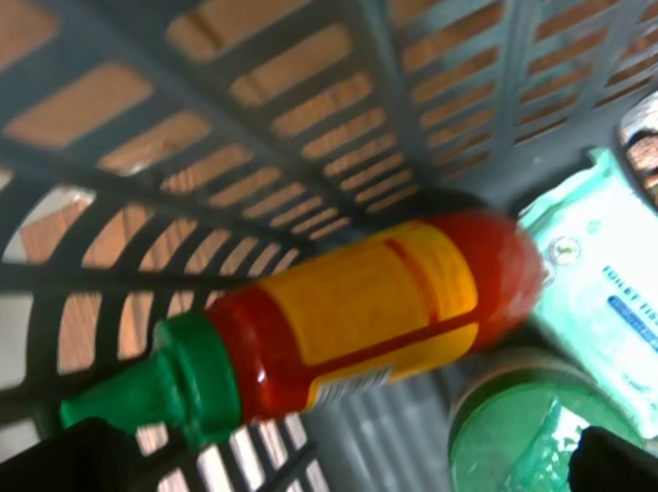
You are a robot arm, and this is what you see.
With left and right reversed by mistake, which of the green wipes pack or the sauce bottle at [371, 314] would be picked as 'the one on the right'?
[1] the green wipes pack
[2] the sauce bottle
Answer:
2
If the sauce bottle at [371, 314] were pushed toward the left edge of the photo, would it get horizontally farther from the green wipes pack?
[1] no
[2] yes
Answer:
2
